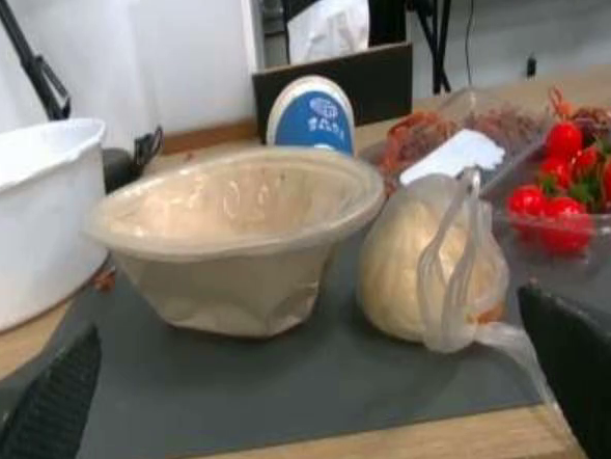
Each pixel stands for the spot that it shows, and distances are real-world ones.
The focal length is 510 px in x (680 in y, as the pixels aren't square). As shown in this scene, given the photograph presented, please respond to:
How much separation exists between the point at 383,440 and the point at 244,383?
0.276 ft

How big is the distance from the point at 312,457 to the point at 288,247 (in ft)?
0.25

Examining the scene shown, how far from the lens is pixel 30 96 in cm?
79.2

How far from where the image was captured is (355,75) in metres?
0.73

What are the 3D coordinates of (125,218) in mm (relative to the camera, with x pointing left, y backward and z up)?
(130, -354, 6)

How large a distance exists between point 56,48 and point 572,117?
2.340 feet

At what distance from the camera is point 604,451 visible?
0.09 meters

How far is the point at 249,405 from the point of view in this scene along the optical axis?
26.1cm

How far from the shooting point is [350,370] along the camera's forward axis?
27.6cm

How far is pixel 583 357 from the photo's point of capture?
3.82 inches

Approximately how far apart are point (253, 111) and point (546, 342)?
0.71 m

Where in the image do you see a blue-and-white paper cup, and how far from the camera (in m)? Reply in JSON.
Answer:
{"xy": [313, 115], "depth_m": 0.459}

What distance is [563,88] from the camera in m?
0.73

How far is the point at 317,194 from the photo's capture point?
0.34 metres

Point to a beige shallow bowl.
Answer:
(235, 236)

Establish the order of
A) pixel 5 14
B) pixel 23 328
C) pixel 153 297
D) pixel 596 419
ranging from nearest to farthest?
pixel 596 419, pixel 153 297, pixel 23 328, pixel 5 14

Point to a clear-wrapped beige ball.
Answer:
[432,266]

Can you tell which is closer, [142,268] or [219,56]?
[142,268]

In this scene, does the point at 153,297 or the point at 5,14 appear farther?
the point at 5,14

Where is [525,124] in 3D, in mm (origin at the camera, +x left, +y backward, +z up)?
(-209, -510, 75)
